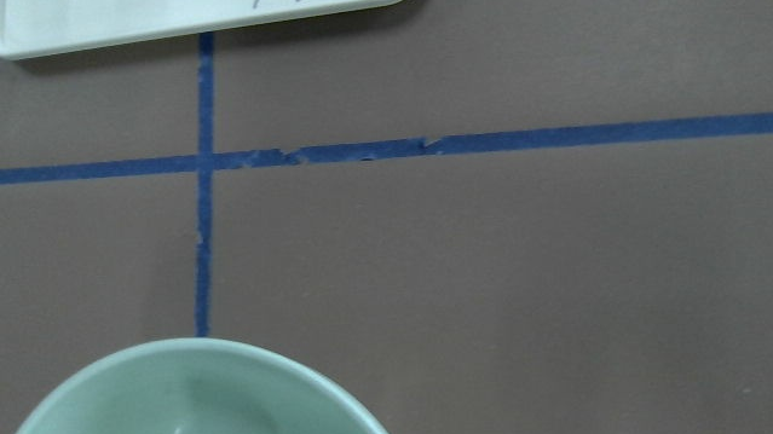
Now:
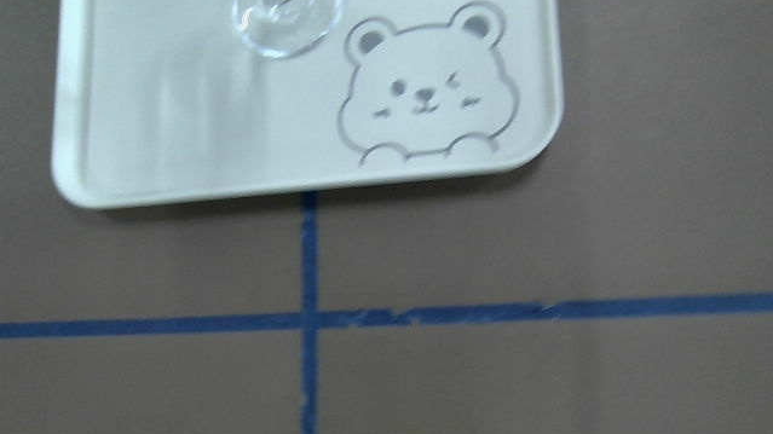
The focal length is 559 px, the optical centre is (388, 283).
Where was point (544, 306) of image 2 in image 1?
[429, 142]
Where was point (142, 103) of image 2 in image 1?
out of view
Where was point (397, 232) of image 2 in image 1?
[290, 72]
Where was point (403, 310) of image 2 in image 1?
[293, 149]
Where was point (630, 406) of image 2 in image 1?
[505, 238]
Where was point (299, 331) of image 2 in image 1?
[196, 173]
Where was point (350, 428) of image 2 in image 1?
[241, 265]
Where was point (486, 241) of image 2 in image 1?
[375, 78]
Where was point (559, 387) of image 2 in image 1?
[438, 221]
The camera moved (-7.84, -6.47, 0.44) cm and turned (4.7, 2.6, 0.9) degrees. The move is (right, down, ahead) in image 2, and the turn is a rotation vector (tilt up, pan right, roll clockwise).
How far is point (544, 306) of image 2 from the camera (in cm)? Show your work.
Same point in image 1: (429, 142)
Lens distortion: small
With the camera's turn undone = (429, 142) rotated by (-4.7, -2.6, -0.9) degrees = (401, 190)
Disparity in x = 401 - 544 = -143 px
Pixels from centre = 401 - 388 = 13 px
Depth = (focal length × move right - pixels from centre × move ahead) / disparity = (559 × (-7.84) - 13 × 0.44) / (-143) = (-4382.56 - 5.72) / (-143) = -4388.28 / (-143) = 30.7 cm
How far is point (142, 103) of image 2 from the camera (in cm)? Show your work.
Same point in image 1: out of view, so can't triangulate
Estimated depth ≈ 36.2 cm
